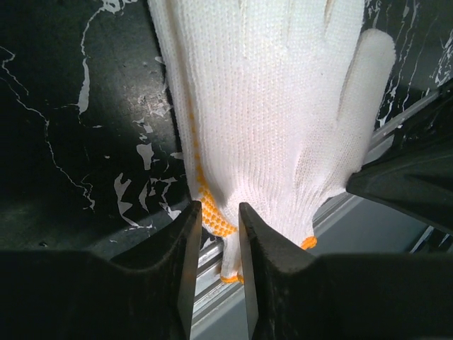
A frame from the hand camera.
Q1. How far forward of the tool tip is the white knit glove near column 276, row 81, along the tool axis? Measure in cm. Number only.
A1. 3.6

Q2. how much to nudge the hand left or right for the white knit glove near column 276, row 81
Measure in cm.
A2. 2.7 to the right

